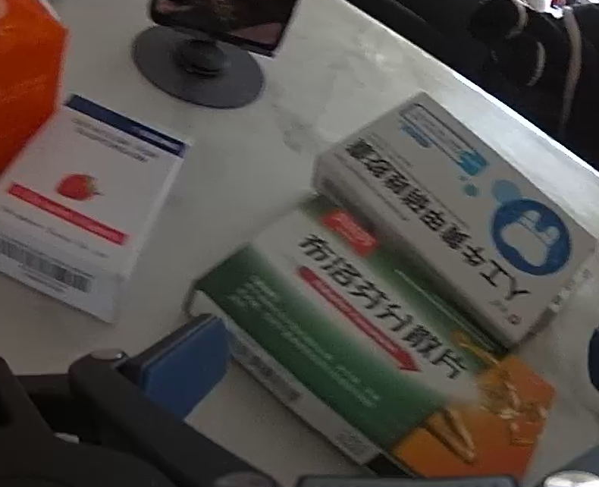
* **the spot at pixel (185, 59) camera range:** 12.7 inches
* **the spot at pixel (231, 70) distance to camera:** 13.5 inches
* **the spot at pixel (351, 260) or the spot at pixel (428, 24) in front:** the spot at pixel (351, 260)
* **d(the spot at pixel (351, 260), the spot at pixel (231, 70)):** 6.6 inches
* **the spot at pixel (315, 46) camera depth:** 16.5 inches
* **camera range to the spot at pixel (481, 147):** 11.4 inches
